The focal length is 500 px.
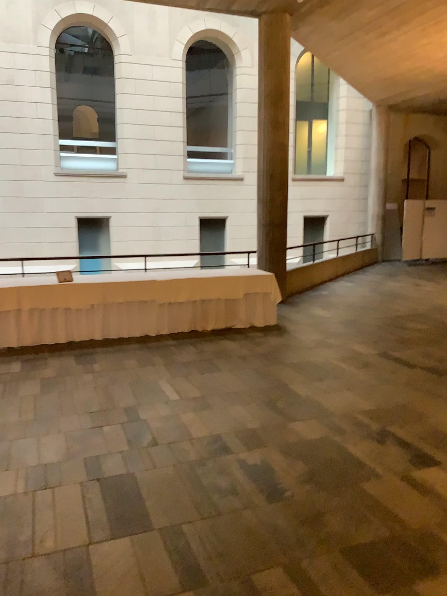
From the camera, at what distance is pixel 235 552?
7.60ft

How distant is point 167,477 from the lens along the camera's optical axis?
298cm

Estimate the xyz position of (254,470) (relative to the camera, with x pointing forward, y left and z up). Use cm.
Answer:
(306, -19, -110)

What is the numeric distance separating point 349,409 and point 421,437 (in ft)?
2.10

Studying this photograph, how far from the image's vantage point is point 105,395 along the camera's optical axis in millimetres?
4312

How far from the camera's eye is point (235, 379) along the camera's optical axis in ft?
15.7

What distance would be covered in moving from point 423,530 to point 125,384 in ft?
9.48

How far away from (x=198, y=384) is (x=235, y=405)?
0.62 meters

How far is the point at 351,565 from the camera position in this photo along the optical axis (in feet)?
7.32

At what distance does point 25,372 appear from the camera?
4941 millimetres

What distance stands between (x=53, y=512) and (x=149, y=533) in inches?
22.1

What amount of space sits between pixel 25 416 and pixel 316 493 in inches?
91.2

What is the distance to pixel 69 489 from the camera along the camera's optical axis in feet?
9.35

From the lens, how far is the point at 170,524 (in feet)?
8.28

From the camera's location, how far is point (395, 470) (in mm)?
3066

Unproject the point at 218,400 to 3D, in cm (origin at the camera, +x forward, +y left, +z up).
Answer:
(423, 3, -93)

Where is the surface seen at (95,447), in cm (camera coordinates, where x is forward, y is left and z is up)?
(336, 86, -105)
